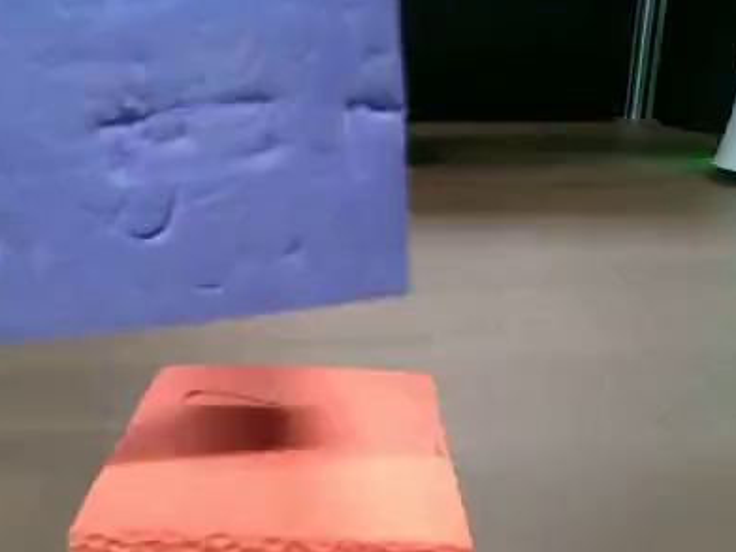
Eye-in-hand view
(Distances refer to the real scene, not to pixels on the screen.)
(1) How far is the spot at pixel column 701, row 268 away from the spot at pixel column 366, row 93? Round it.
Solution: 0.42 metres
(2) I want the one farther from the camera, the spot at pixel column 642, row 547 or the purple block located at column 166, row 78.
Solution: The spot at pixel column 642, row 547
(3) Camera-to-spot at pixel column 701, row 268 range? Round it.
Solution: 0.46 metres
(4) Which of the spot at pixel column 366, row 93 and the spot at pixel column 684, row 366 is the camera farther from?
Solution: The spot at pixel column 684, row 366
